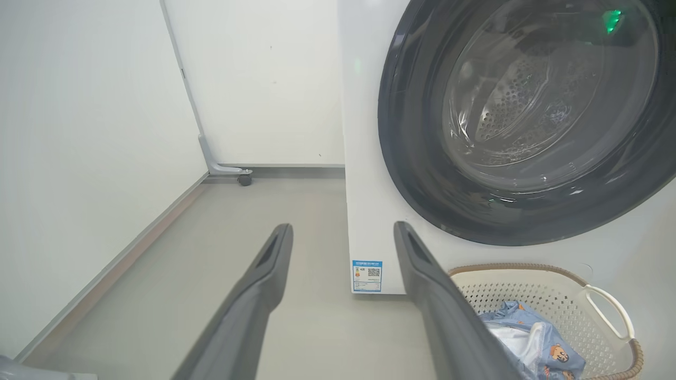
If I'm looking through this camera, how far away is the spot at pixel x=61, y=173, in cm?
The depth is 54.6 cm.
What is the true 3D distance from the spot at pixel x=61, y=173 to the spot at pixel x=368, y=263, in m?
Best guess: 0.703 m.
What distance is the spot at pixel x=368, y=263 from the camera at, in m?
That's 0.542 m.
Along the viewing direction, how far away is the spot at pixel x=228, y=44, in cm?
Roughly 83.4 cm from the viewpoint.
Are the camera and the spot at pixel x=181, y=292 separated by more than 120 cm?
no
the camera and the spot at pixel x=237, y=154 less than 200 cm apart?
yes
